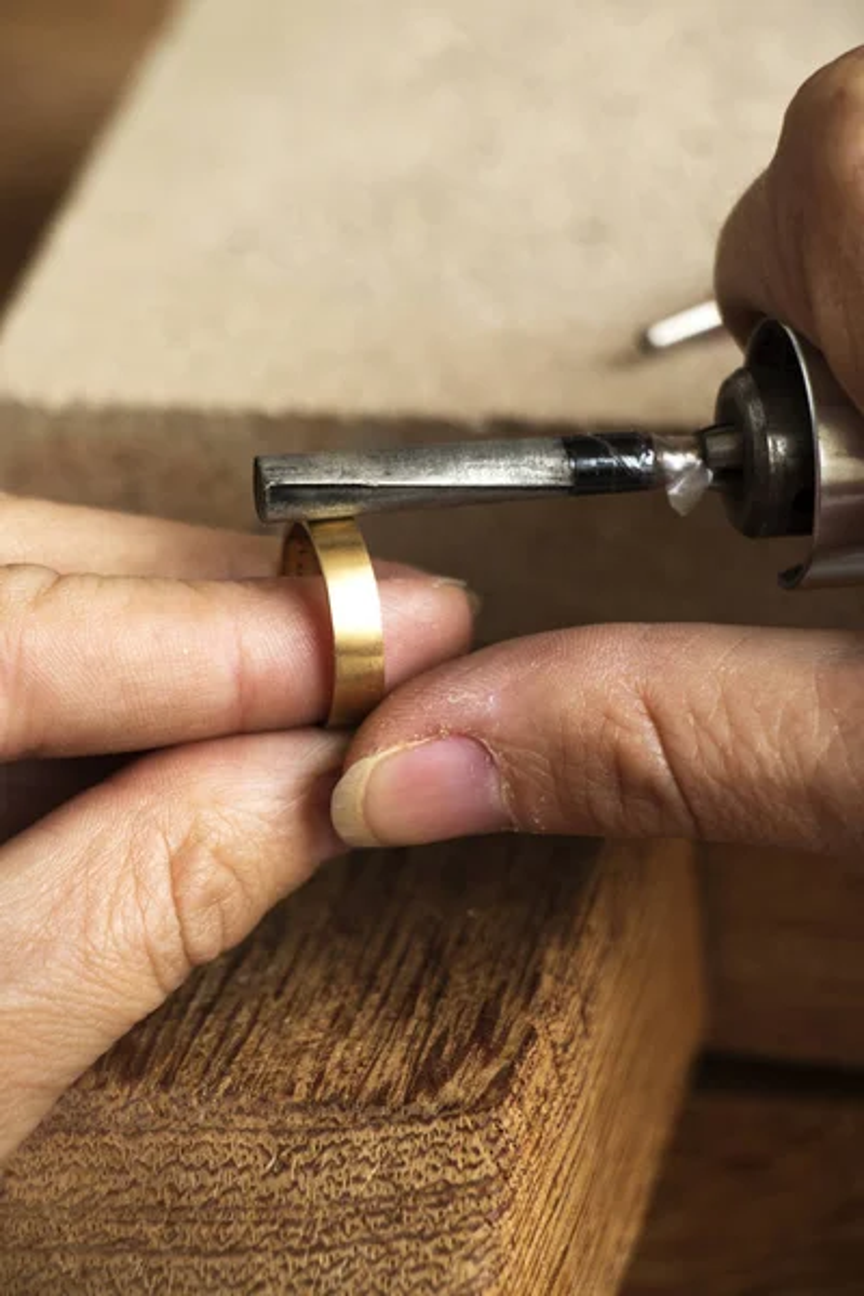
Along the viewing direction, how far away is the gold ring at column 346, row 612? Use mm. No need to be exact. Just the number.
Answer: 241
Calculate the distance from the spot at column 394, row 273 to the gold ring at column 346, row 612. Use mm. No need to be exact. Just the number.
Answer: 87
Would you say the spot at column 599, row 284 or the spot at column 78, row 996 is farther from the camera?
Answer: spot at column 599, row 284
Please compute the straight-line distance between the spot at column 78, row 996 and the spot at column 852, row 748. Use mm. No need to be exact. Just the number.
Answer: 79
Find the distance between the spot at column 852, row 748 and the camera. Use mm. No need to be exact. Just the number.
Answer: 227
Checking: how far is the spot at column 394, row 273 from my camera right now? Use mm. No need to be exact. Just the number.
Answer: 315
